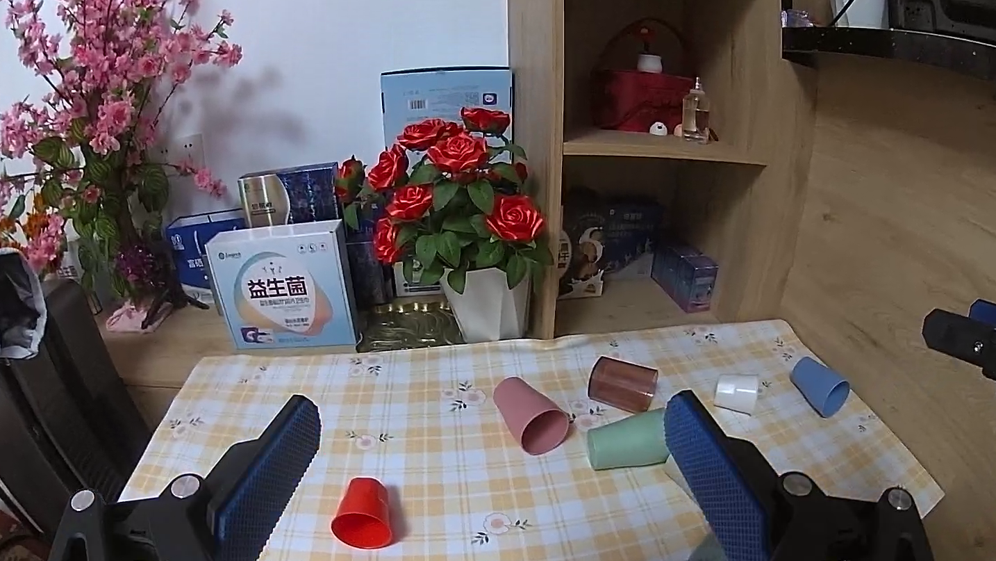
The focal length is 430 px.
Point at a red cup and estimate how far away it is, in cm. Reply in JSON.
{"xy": [359, 524], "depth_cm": 41.3}
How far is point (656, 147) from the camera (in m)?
0.634
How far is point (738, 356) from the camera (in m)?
0.703
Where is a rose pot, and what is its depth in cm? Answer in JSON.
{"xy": [490, 311], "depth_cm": 72.9}
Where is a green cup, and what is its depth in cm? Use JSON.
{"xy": [637, 440], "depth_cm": 47.7}
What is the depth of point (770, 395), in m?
0.597
